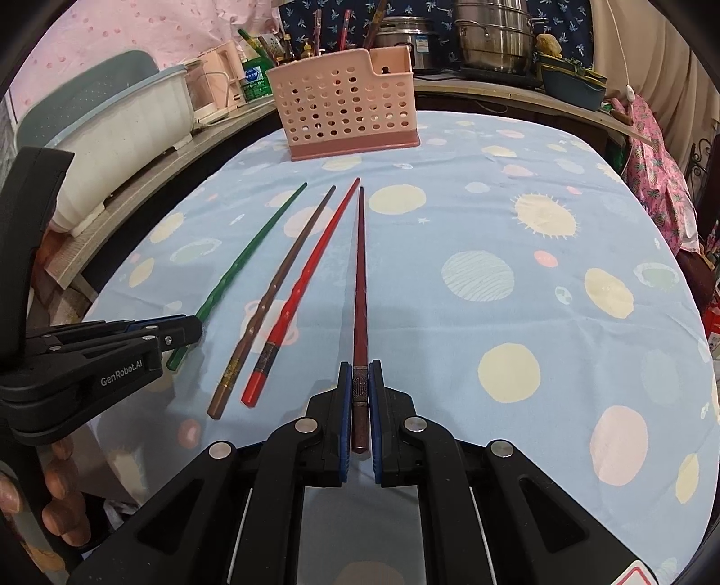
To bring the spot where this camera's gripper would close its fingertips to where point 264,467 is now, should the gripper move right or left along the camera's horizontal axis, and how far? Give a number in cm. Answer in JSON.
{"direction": "left", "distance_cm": 2.5}

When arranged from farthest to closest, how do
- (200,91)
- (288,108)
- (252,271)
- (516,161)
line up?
(200,91) → (288,108) → (516,161) → (252,271)

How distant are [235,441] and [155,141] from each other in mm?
551

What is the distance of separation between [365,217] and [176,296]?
7.28 inches

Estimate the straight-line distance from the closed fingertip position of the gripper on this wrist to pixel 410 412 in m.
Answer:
0.047

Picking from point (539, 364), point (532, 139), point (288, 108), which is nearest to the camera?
point (539, 364)

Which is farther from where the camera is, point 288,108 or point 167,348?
point 288,108

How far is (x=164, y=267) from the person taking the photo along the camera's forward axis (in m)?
0.248

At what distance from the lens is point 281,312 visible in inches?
6.83

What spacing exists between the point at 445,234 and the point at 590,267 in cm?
12.0

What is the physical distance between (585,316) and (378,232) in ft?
0.538

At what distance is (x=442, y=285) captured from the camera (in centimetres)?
17.1

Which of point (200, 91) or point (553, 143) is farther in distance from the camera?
point (200, 91)

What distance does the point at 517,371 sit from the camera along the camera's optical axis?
12.6 centimetres

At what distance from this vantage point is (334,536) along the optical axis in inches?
3.57

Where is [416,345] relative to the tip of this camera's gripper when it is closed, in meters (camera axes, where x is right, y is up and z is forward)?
(0.029, 0.013, 0.019)

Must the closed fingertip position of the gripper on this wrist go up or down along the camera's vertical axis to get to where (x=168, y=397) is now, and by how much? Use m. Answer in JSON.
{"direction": "down", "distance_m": 0.028}

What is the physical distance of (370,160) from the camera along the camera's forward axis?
303mm

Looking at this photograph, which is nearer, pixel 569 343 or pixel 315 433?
pixel 315 433

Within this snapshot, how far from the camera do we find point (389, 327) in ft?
0.518

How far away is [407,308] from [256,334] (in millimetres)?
96

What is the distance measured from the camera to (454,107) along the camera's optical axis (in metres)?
0.632

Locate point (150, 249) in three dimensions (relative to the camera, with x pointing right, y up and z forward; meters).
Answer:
(-0.282, 0.070, 0.288)

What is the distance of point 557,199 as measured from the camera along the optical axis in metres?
0.212

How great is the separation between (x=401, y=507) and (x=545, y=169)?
357 mm

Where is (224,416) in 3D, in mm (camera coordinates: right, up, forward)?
(-78, -65, 136)

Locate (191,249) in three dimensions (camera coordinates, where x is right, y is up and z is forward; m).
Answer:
(-0.185, 0.057, 0.258)
